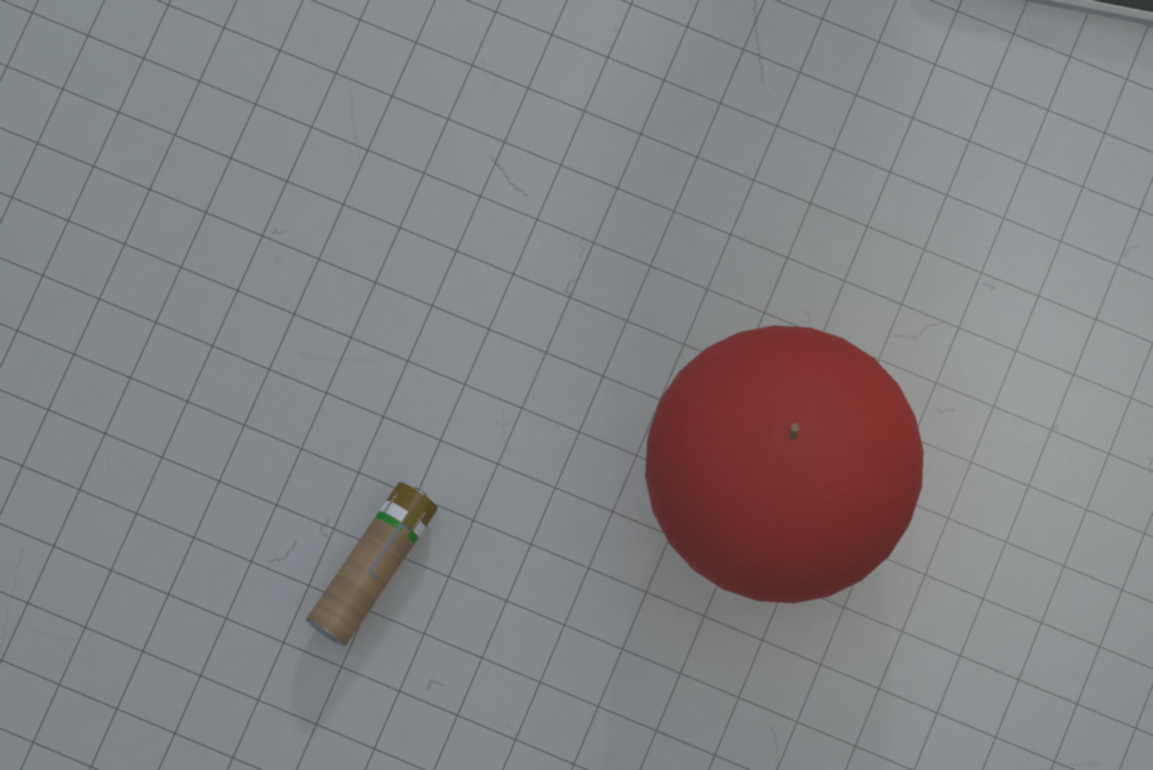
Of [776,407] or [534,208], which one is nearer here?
[776,407]

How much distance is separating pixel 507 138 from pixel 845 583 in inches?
7.13

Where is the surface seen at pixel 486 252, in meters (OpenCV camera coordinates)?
(-0.027, -0.040, 1.324)

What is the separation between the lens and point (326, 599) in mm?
1285

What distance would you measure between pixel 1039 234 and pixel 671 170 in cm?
11.4

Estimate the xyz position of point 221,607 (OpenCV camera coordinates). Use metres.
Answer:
(-0.106, 0.066, 1.297)

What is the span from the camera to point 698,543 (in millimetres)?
1250

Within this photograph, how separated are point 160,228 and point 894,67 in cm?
23.1

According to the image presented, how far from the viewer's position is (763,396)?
1.240 m

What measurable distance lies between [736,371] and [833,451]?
0.121 ft

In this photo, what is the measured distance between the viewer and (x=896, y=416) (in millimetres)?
1251

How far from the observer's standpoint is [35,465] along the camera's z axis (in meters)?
1.306

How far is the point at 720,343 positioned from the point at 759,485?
5.1cm

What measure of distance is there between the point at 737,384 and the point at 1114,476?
0.137 meters

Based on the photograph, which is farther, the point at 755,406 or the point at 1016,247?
the point at 1016,247

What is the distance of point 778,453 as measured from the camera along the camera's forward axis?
1.234 m

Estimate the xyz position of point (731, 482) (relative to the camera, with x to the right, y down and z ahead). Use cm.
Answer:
(4.4, 2.8, 123.7)

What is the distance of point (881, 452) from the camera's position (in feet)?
4.075

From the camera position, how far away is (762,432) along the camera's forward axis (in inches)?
48.67

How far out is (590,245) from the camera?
1.325 meters
